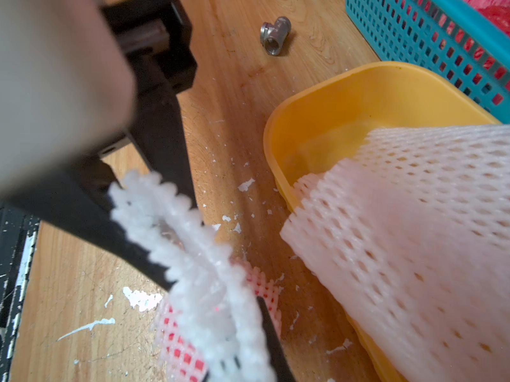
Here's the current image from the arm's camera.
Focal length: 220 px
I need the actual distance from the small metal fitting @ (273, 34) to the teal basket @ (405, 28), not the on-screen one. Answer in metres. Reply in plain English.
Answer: The small metal fitting @ (273, 34) and the teal basket @ (405, 28) are 0.175 metres apart.
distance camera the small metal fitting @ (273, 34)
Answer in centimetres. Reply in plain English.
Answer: The small metal fitting @ (273, 34) lies at roughly 33.4 centimetres from the camera.
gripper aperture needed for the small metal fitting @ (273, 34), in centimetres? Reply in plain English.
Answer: The real width of the small metal fitting @ (273, 34) is roughly 4.3 centimetres.
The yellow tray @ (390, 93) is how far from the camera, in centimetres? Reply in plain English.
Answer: In this image, the depth of the yellow tray @ (390, 93) is roughly 22.6 centimetres.
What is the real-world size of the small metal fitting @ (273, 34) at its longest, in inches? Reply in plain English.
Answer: The maximum extent of the small metal fitting @ (273, 34) is roughly 2.4 inches.
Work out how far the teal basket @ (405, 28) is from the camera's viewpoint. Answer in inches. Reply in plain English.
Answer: The z-distance from the camera to the teal basket @ (405, 28) is 10.4 inches.
